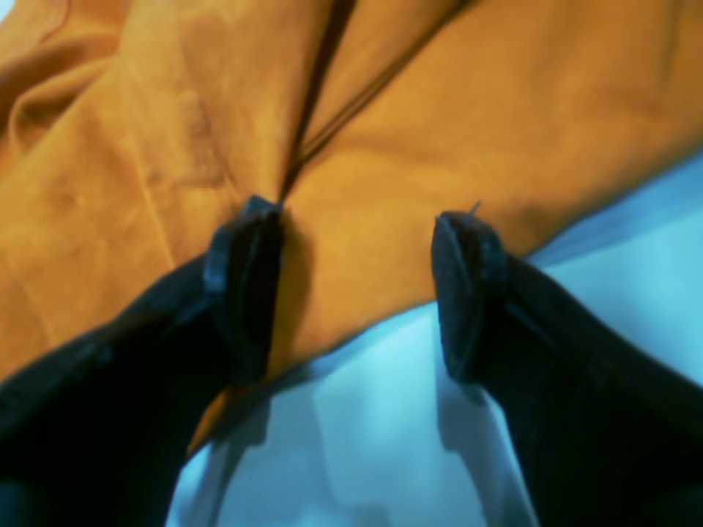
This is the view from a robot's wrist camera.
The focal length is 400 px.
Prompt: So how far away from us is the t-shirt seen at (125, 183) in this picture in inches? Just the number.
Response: 4.5

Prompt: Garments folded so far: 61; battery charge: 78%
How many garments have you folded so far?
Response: I have folded 61 garments so far.

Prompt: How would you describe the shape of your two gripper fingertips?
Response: Blunt and blocky

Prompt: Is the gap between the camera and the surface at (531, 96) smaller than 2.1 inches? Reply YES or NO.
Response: NO.

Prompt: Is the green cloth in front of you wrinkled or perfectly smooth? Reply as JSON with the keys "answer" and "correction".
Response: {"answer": "wrinkled", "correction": "the cloth is orange, not green"}

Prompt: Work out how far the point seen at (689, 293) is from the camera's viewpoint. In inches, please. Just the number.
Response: 4.4

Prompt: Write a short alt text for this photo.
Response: Two dark gripper fingers reach toward a piece of orange fabric lying on a pale surface.

